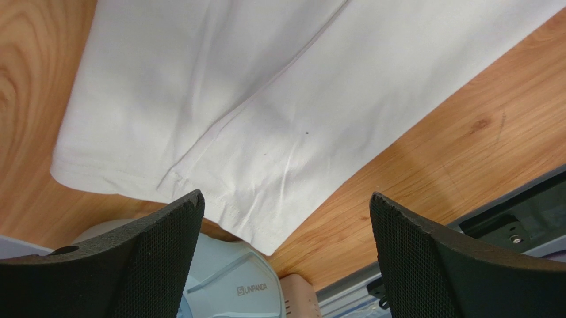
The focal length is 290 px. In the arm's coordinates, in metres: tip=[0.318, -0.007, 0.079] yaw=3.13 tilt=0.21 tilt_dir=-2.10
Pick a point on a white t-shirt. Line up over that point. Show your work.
White t-shirt: at (265, 100)
Going straight down, the gripper lands at: (276, 126)
Offset right in the image: about -0.006 m
Offset up in the image: about 0.021 m
Image right, in the arm's axes = (cos(yaw), sin(yaw)) = (cos(3.13), sin(3.13)) = (-1.000, 0.012)
Image up, in the arm's axes = (-sin(yaw), cos(yaw)) = (-0.012, -1.000)
Move = offset right * image right + offset up * image up = -0.006 * (-1.000, 0.012) + 0.021 * (-0.012, -1.000) = (0.006, -0.021) m
New position = tip + move = (0.318, -0.007) + (0.006, -0.021) = (0.324, -0.028) m
Length of the move = sqrt(0.006^2 + (-0.021)^2) = 0.022 m
Lined up already (within 0.02 m)? 0.022 >= 0.02, so no
